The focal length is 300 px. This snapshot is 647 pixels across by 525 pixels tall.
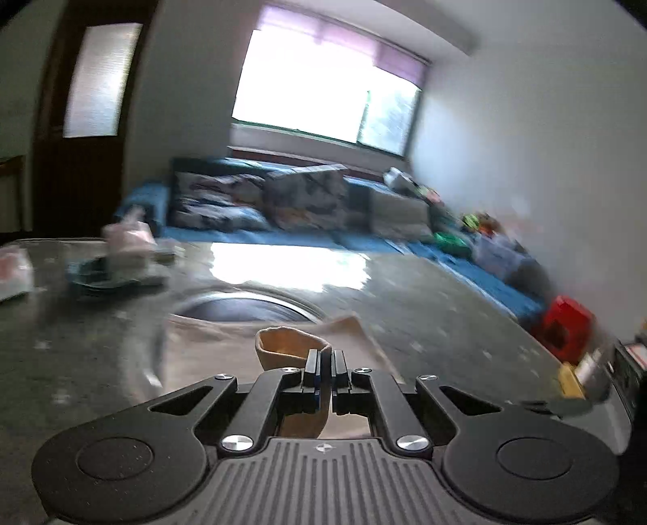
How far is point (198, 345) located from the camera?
348mm

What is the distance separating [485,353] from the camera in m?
0.48

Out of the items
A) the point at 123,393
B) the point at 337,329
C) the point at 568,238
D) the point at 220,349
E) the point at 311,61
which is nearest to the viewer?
the point at 123,393

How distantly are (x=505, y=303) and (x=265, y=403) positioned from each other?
74.40 inches

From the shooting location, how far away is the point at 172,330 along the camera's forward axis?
0.35 meters

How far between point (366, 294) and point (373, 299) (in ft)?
0.06

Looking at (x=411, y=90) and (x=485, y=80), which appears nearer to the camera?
(x=485, y=80)

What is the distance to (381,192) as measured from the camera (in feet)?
7.83

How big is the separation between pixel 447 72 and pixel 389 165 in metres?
1.35

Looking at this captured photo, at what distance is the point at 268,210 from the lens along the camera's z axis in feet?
6.62

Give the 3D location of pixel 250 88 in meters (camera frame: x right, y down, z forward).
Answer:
(-0.712, -1.865, 2.339)

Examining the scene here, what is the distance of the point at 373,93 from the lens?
9.181ft

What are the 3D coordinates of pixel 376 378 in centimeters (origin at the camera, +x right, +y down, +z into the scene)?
(1.8, 3.3, 10.1)

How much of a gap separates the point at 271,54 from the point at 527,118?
7.822 feet

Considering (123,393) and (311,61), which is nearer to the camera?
(123,393)

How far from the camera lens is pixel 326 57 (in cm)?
241.6

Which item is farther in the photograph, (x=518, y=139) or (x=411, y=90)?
(x=411, y=90)

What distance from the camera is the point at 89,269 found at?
15.39 inches

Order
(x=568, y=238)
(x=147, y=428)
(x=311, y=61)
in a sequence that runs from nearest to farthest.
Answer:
(x=147, y=428) < (x=568, y=238) < (x=311, y=61)

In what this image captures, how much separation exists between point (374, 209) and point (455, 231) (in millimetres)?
765

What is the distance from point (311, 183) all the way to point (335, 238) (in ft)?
1.48

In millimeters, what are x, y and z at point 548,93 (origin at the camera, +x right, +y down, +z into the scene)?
(1809, -1556, 1546)

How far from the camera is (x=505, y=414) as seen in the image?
0.212 ft
